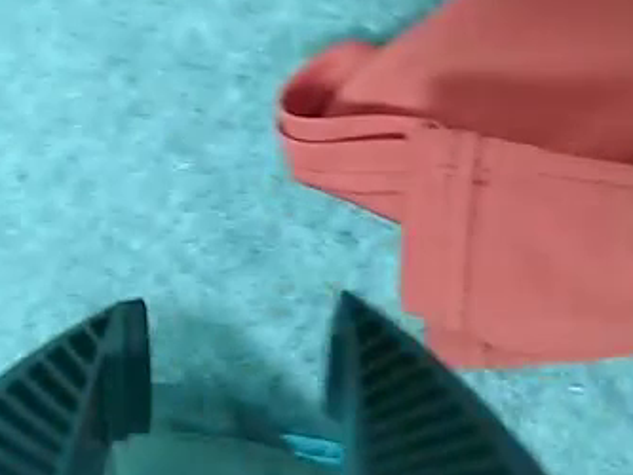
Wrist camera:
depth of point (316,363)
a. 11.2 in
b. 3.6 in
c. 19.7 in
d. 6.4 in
a

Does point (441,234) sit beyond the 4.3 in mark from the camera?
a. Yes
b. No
a

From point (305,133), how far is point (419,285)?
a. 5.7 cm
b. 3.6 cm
a

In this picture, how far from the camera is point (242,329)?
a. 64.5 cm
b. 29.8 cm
b

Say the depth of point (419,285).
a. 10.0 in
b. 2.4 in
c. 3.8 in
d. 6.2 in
a

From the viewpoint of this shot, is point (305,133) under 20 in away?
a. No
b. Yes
b

